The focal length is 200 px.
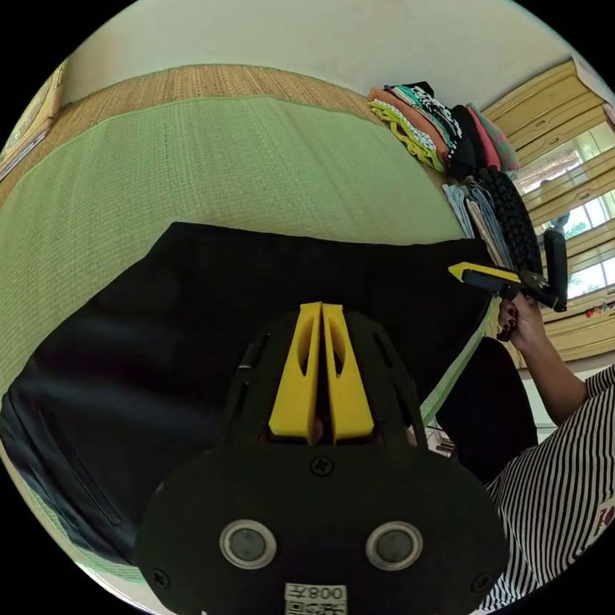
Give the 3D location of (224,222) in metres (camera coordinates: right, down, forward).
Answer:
(-0.116, -0.117, 0.258)

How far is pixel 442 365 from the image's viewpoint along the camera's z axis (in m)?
0.305

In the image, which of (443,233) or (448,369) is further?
(443,233)

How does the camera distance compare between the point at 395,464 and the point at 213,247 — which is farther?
the point at 213,247

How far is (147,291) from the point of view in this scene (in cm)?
17.4

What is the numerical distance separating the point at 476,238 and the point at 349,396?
85.6cm

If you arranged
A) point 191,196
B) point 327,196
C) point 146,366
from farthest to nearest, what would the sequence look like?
point 327,196
point 191,196
point 146,366

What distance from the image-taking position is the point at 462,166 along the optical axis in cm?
51.4

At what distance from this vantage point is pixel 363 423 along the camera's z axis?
61 millimetres

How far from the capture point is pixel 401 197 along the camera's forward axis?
45.5 cm

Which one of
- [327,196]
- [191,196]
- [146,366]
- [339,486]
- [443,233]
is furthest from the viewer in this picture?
[443,233]

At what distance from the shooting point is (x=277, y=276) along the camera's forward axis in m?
0.238

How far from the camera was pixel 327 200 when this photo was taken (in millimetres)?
340

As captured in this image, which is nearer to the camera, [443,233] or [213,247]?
[213,247]

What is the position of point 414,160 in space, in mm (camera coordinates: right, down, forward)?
(394, -559, 589)

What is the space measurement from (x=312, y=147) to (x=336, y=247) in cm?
27.8

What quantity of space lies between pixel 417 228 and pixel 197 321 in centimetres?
50.6

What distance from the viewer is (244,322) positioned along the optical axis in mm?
217

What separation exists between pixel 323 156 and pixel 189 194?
0.952ft

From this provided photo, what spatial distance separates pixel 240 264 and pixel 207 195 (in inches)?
5.51

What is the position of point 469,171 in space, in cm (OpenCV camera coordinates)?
(61.1, -53.4, 52.7)

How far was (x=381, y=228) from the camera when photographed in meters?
0.382

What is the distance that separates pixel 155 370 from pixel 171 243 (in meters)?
0.133
